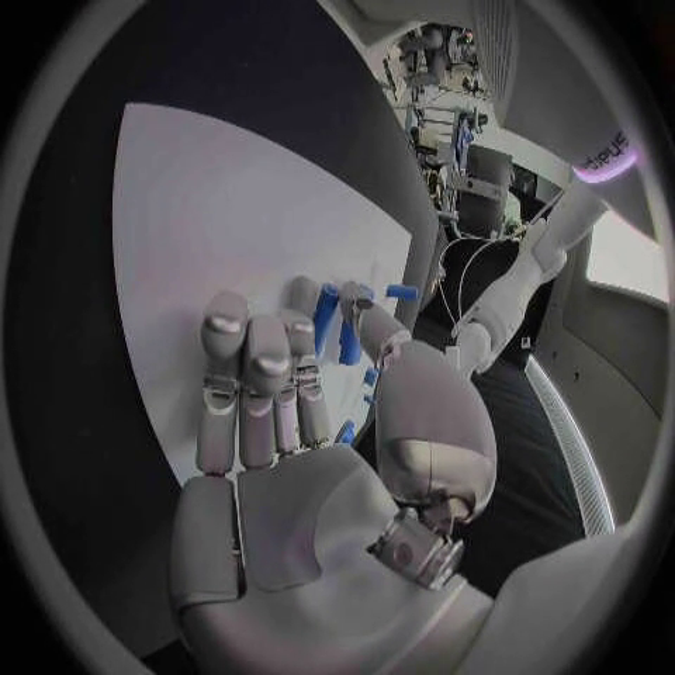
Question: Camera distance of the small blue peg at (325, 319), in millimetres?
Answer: 146 millimetres.

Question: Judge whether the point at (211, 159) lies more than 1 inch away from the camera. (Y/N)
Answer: Y.

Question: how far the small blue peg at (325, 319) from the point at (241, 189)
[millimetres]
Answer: 93 millimetres.

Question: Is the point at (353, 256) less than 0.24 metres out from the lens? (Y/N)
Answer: Y.

